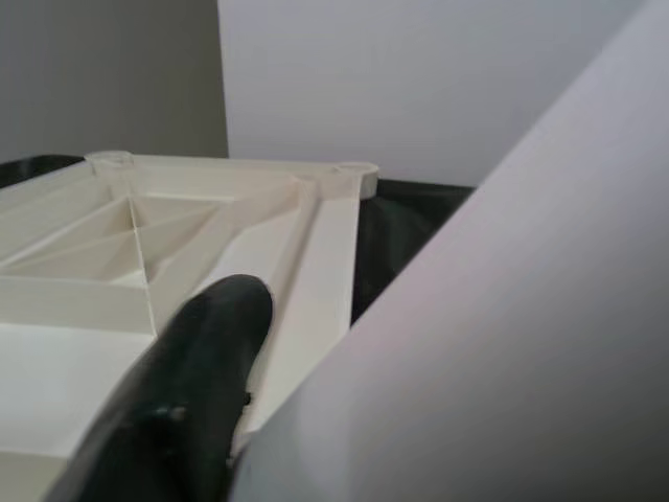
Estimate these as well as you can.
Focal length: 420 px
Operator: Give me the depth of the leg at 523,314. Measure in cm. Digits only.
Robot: 5.5
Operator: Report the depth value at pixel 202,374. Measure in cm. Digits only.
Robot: 6.4
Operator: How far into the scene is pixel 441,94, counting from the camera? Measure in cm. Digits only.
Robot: 52.3
